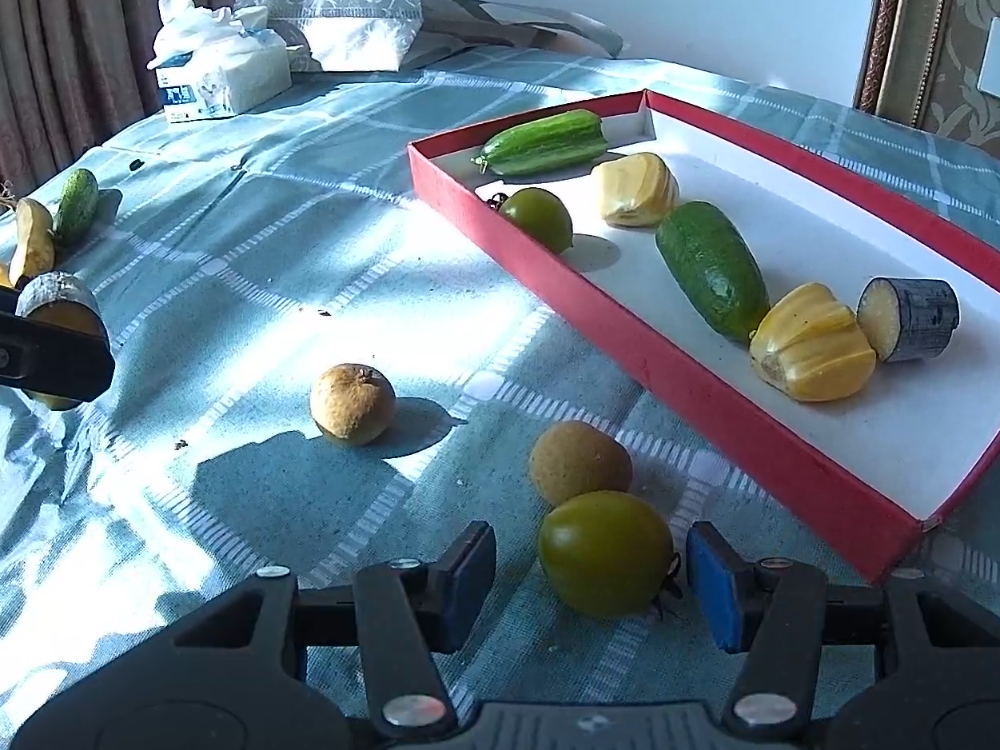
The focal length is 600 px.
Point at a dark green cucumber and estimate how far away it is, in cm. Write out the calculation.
Pixel: (705, 250)
Opposite edges: (685, 293), (749, 251)
Span in pixels = √((749 - 685)² + (293 - 251)²) = 77 px
Real span ≈ 3.2 cm
Depth = focal length · real span / span in pixels = 600 · 3.2 / 77 = 24.9 cm
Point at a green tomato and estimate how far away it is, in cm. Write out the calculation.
Pixel: (607, 553)
Opposite edges: (543, 569), (672, 539)
Span in pixels = √((672 - 543)² + (569 - 539)²) = 132 px
Real span ≈ 3.4 cm
Depth = focal length · real span / span in pixels = 600 · 3.4 / 132 = 15.5 cm
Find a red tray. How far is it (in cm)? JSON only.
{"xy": [896, 464], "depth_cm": 19.5}
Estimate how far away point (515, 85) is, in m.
0.474
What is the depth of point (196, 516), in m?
0.171
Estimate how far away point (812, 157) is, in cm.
31.5
